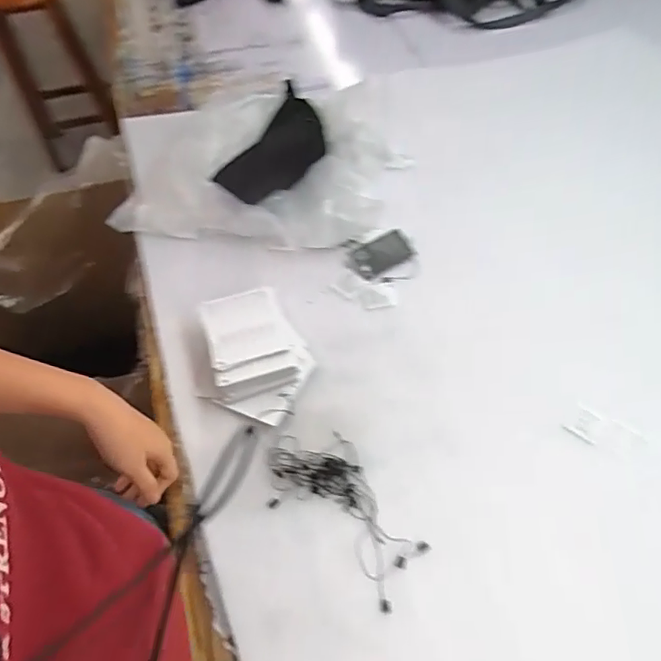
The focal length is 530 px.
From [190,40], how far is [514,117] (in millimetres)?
761

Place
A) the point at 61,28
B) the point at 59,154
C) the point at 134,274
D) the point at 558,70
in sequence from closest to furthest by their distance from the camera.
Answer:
1. the point at 134,274
2. the point at 558,70
3. the point at 61,28
4. the point at 59,154

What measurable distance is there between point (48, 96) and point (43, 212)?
1231 mm

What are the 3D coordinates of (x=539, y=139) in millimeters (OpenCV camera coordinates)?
(530, -484, 1278)

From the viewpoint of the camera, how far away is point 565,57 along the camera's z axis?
113.2 centimetres

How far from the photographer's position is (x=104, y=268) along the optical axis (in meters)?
1.156

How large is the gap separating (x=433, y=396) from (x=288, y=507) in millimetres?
215

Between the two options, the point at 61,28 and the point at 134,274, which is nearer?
the point at 134,274

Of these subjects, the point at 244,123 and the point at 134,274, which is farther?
the point at 134,274

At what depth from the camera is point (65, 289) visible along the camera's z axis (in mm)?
1192

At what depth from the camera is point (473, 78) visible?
1130 millimetres

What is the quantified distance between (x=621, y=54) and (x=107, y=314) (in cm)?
136.0

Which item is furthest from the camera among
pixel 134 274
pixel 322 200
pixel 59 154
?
pixel 59 154

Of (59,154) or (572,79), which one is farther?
(59,154)

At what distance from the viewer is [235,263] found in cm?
75.5

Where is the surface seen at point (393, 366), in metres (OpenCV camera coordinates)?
(0.079, 0.045, 0.652)

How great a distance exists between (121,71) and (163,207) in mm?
422

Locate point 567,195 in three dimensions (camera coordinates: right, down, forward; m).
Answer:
(0.612, -0.347, 1.300)

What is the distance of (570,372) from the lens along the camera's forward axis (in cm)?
118.3

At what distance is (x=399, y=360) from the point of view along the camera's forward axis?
0.657m

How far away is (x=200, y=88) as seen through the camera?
1006 millimetres

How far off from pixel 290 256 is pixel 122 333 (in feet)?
2.118

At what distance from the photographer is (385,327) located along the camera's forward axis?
0.682m
